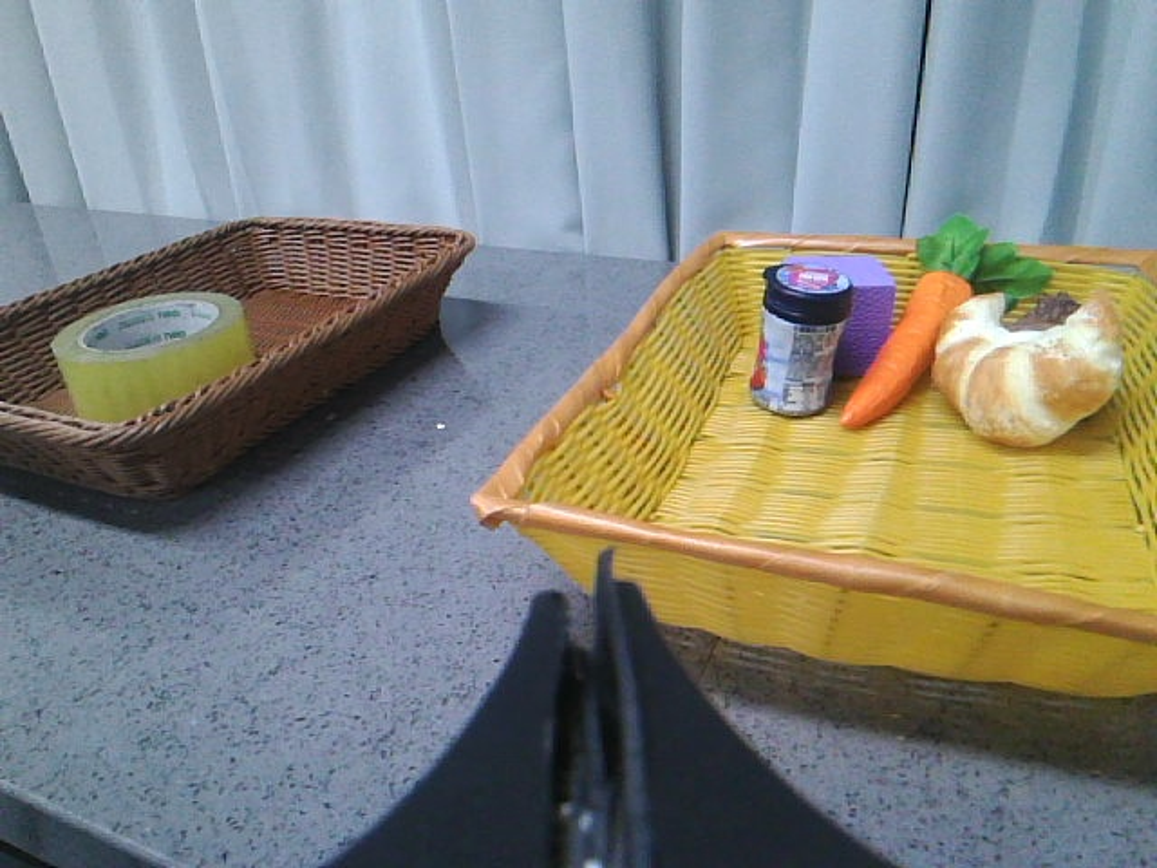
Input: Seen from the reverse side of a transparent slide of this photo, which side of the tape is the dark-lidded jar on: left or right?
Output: left
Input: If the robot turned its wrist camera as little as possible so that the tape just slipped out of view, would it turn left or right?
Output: right
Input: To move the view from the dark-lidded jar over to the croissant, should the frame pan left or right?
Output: right
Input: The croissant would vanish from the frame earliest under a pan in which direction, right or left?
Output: left
